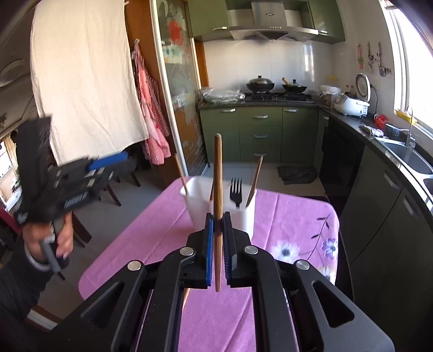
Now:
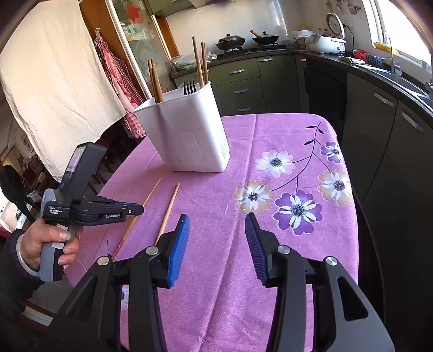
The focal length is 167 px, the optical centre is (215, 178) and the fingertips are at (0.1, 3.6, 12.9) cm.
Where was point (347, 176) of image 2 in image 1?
[334, 270]
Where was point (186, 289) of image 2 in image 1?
[207, 335]
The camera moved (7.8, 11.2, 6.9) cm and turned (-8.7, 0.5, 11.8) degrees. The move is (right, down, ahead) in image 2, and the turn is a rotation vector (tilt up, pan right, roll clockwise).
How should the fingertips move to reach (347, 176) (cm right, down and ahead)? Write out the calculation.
In image 1: (334, 270)
Lens distortion: too large to triangulate
Estimated depth ≈ 21.5 cm
Right of the camera ≈ 22.1 cm
Down from the camera ≈ -0.4 cm
Offset = (right, down, depth) − fingertips = (22.1, -0.4, 21.5) − (0.1, 3.6, 12.9) = (22.0, -4.0, 8.6) cm
Would closing now pinch that exact spot? no
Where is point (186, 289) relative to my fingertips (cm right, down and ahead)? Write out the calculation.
In image 1: (207, 335)
Lens distortion: too large to triangulate
Estimated depth ≈ 17.8 cm
Right of the camera ≈ -3.7 cm
Down from the camera ≈ 14.2 cm
Offset = (right, down, depth) − fingertips = (-3.7, 14.2, 17.8) − (0.1, 3.6, 12.9) = (-3.8, 10.6, 4.9) cm
Would closing now pinch that exact spot? no
